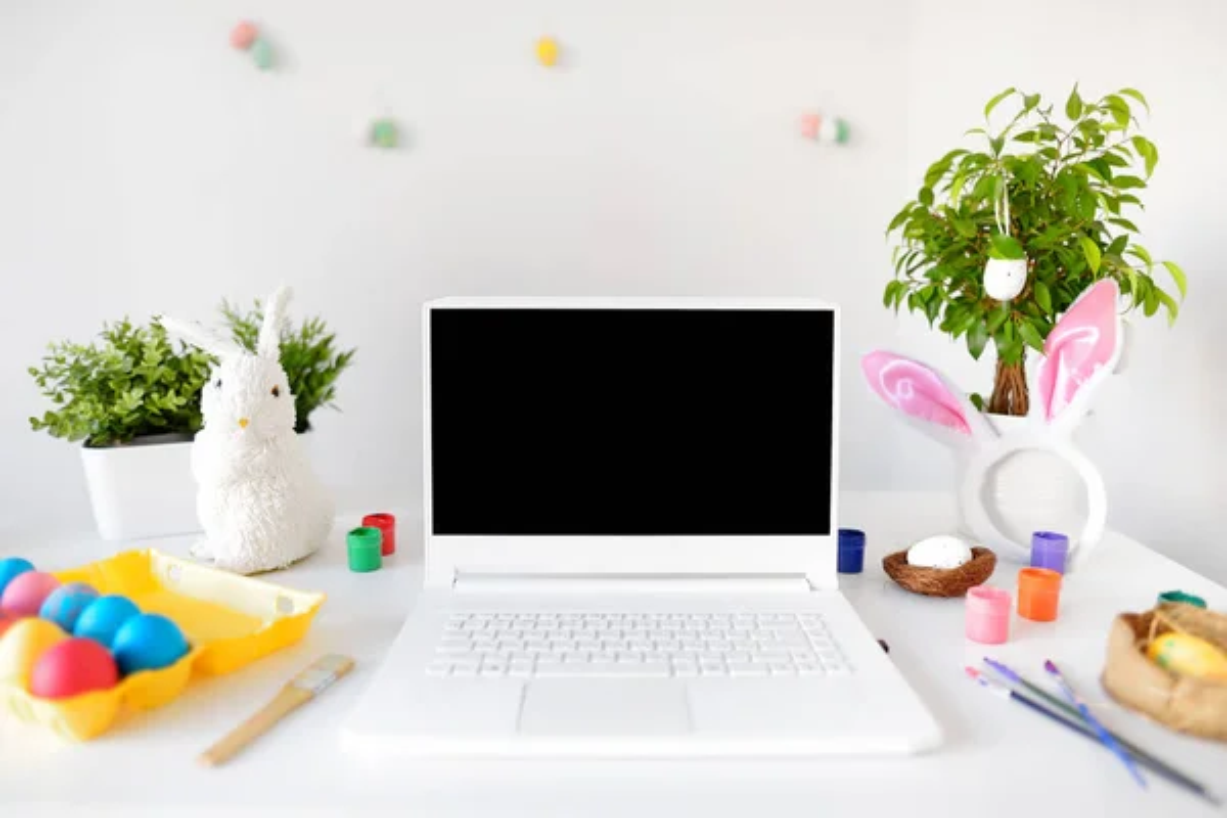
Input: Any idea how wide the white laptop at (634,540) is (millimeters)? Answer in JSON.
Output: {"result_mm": 423}
